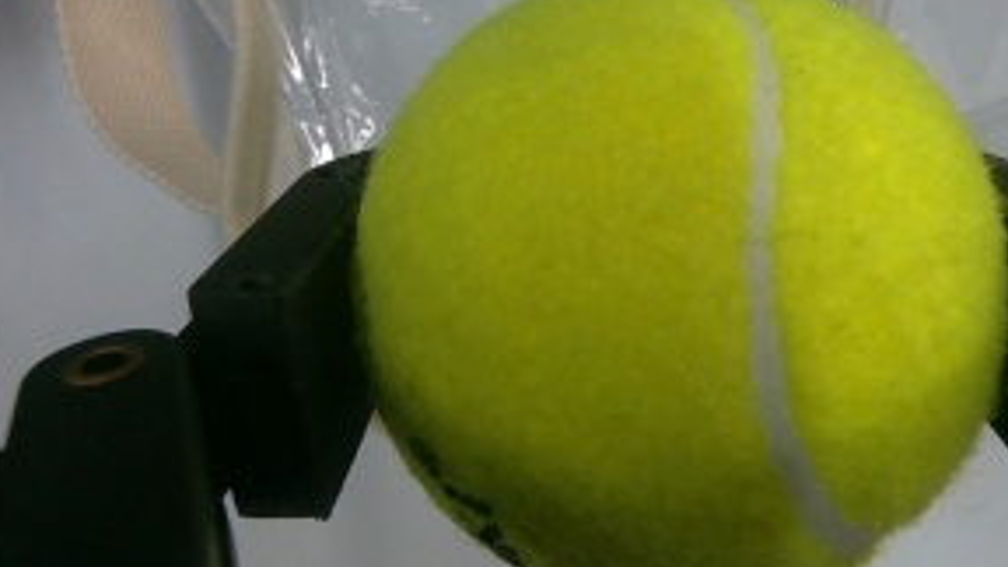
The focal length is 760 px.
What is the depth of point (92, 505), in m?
0.055
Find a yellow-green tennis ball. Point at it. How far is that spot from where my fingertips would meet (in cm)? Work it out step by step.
Where the fingertips would meet: at (664, 257), depth ≈ 11.2 cm
Yellow-green tennis ball: at (684, 243), depth ≈ 6.3 cm
Forward = object depth - fingertip depth = 6.3 - 11.2 = -4.9 cm
Right of the fingertips ≈ -0.2 cm
Down from the fingertips ≈ -0.4 cm
Distance = sqrt(forward^2 + right^2 + down^2) = sqrt((-4.9)^2 + (-0.2)^2 + (-0.4)^2) = 4.9 cm
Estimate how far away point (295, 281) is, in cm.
7.2
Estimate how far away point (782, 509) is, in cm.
6.3
